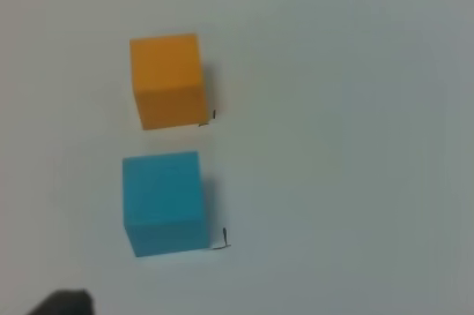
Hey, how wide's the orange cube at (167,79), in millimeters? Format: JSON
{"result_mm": 41}

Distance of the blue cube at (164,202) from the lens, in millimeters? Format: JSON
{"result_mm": 360}

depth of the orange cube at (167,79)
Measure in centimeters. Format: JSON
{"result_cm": 40.4}

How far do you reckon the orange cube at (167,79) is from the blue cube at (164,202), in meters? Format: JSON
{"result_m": 0.080}

